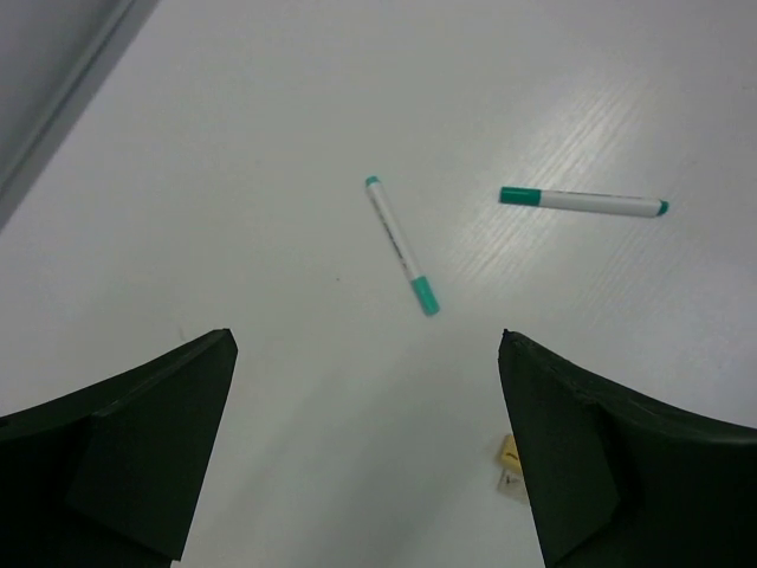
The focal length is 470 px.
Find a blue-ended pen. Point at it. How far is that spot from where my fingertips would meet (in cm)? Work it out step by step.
Where the fingertips would meet: pixel (361, 342), depth ≈ 14.9 cm
Blue-ended pen: pixel (374, 189), depth ≈ 38.0 cm
Forward = object depth − fingertip depth = 38.0 − 14.9 = 23.1 cm
Right of the fingertips ≈ 0.0 cm
Down from the fingertips ≈ -9.6 cm
Straight-line distance = √(forward² + right² + down²) = √(23.1² + 0.0² + (-9.6)²) = 25.0 cm
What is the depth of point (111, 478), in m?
0.084
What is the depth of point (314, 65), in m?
0.401
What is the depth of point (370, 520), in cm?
37.6
